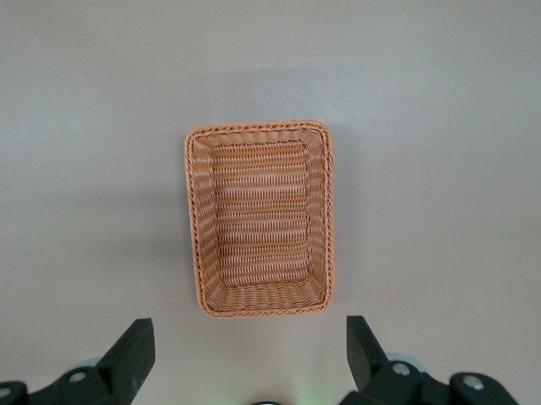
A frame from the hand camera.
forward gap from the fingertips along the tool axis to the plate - no plate in this image
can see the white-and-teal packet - no
